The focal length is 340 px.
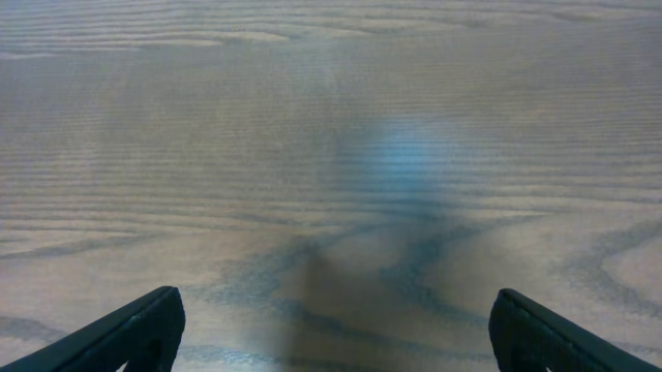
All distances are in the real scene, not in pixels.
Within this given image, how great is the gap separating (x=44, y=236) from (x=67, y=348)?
0.220m

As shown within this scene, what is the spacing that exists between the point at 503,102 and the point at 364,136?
11.0 centimetres

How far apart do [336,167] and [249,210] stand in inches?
2.60

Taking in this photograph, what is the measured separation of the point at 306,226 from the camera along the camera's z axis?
0.715 feet

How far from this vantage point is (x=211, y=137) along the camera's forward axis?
9.98 inches

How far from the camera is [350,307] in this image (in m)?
0.194

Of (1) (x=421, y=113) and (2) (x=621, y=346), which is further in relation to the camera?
(1) (x=421, y=113)

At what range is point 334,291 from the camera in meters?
0.199

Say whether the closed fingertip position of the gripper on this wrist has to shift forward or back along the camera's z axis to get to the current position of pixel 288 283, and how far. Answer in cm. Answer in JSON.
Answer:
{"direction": "forward", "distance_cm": 10.7}

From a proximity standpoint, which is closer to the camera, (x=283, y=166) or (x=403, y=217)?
(x=403, y=217)

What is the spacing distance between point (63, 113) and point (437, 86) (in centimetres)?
30.4

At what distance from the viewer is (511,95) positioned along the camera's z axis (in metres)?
0.258

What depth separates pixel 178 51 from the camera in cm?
29.9

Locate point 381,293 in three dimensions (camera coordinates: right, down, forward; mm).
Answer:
(28, 63, 197)

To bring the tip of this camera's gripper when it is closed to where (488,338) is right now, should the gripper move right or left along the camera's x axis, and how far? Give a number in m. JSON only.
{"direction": "right", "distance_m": 0.086}

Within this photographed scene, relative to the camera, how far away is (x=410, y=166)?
23.4 centimetres

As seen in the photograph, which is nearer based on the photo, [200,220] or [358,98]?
[200,220]

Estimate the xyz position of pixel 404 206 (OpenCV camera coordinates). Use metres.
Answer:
(0.047, 0.013, 0.221)

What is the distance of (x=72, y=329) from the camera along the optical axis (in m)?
0.196

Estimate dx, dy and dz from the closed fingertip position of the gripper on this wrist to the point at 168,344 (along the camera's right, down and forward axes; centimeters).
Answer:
(-4.3, 0.8, -0.7)

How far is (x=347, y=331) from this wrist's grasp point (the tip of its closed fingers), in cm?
10.5

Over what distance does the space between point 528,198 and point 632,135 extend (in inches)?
3.86

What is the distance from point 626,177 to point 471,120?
10.7cm

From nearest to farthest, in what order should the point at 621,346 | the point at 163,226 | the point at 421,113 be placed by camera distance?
the point at 621,346 → the point at 163,226 → the point at 421,113

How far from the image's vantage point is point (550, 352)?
0.069 m

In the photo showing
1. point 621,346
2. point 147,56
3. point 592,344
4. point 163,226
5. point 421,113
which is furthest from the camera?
point 147,56

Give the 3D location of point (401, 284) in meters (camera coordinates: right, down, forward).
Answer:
(0.041, 0.058, 0.199)
